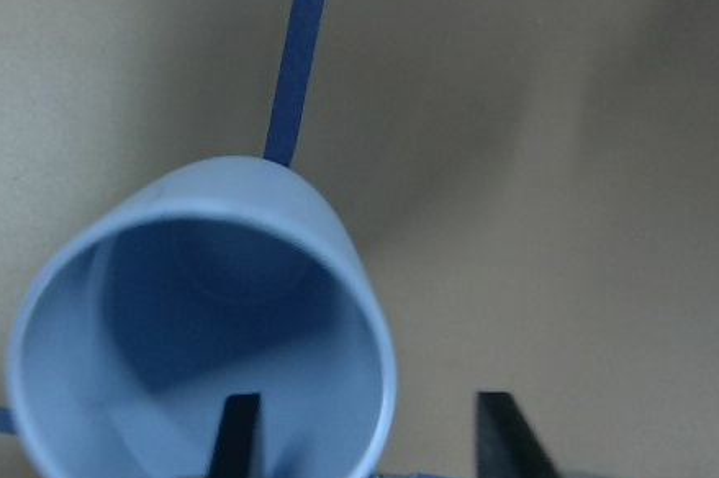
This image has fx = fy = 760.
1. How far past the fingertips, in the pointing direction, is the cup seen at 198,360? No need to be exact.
Approximately 6 centimeters.
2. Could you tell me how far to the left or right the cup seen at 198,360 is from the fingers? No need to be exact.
4 centimeters left or so.
